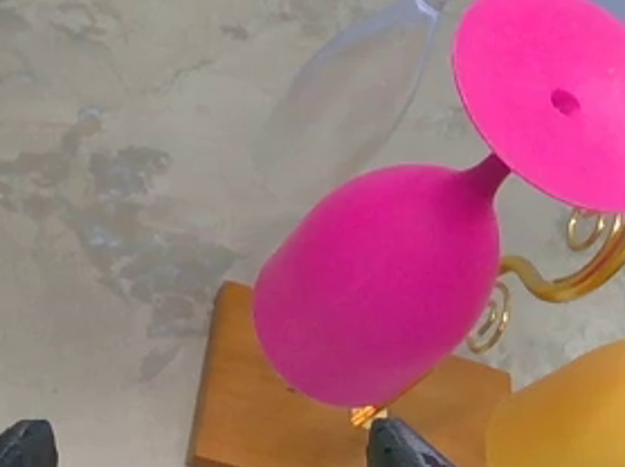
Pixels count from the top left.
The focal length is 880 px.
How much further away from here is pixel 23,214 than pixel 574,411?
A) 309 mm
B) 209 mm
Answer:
B
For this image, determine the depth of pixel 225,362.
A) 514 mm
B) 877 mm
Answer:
A
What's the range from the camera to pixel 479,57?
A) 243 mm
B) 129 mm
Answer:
A
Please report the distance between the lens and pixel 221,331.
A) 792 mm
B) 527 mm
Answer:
B
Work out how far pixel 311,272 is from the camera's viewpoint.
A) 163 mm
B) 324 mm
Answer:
B
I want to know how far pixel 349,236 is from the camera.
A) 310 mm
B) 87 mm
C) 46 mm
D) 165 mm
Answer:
A
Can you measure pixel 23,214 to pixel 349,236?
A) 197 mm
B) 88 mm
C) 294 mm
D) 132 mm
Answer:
C
